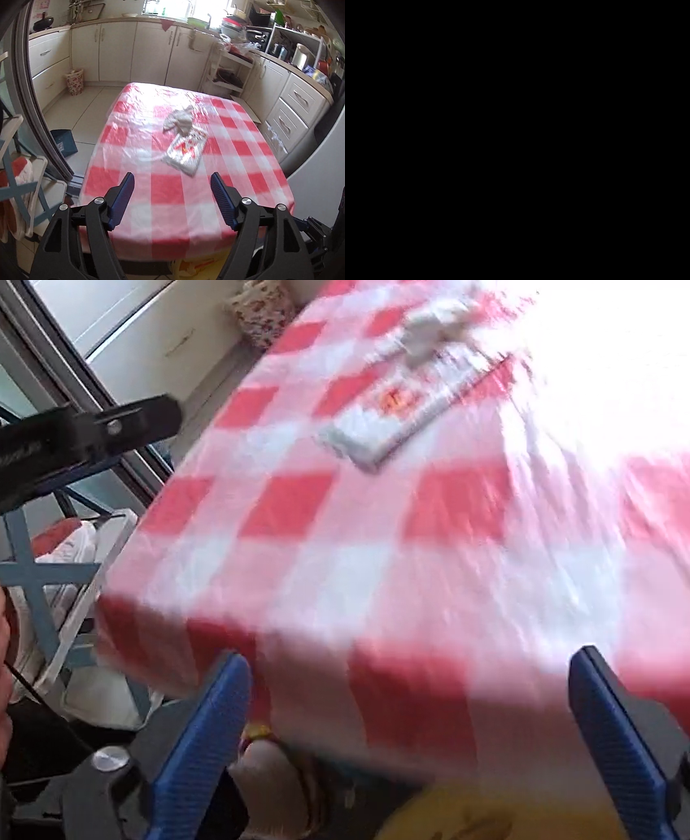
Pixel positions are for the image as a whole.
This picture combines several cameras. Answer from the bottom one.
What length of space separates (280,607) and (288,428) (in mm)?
165

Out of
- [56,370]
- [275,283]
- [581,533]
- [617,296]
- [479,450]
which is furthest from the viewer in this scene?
[275,283]

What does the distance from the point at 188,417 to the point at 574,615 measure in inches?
59.14

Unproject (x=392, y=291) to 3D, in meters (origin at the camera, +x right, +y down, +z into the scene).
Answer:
(0.042, -0.272, 0.454)

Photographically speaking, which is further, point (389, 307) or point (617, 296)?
point (389, 307)

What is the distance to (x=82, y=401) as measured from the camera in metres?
0.605

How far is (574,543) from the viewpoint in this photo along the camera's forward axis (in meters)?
0.198

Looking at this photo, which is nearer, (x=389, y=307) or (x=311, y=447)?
(x=311, y=447)

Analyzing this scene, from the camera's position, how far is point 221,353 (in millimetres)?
1542

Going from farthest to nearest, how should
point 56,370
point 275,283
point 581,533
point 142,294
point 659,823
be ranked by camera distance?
1. point 275,283
2. point 142,294
3. point 56,370
4. point 581,533
5. point 659,823

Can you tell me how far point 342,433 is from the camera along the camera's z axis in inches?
12.82

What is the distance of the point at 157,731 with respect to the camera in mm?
91

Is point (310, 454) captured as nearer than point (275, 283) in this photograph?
Yes

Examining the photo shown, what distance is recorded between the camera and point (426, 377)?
0.327 m

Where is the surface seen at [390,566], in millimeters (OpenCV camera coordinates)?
(21, 3, 237)

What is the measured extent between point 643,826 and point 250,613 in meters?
0.213

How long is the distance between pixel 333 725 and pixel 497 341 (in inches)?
10.83

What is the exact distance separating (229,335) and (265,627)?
157.7 cm

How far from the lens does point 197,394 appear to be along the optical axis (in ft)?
4.903

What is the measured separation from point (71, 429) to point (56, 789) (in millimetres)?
113

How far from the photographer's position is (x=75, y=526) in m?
0.568

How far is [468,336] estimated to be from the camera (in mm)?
340

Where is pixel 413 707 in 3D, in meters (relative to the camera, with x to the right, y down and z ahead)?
(0.027, 0.061, 0.199)
